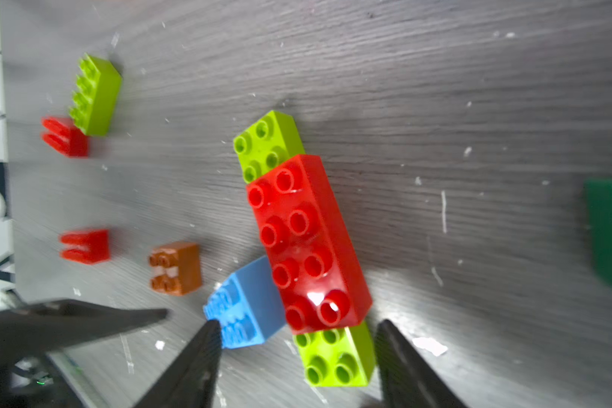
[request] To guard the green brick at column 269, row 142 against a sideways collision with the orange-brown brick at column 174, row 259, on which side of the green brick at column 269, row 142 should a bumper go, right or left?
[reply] left
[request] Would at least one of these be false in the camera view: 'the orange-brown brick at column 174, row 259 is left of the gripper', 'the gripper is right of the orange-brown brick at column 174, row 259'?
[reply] no
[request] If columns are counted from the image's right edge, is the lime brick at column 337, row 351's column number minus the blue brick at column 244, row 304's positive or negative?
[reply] negative
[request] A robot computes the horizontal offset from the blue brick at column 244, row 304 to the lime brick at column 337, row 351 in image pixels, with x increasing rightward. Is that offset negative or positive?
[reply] positive
